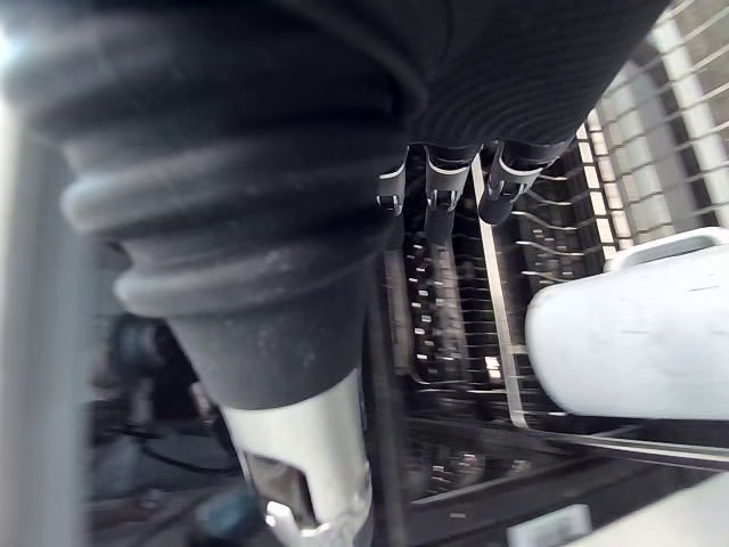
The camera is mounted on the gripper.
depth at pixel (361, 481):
0.074 metres
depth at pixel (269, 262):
0.050 metres
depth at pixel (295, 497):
0.067 metres
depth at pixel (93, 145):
0.045 metres
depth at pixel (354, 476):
0.072 metres
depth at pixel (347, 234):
0.055 metres
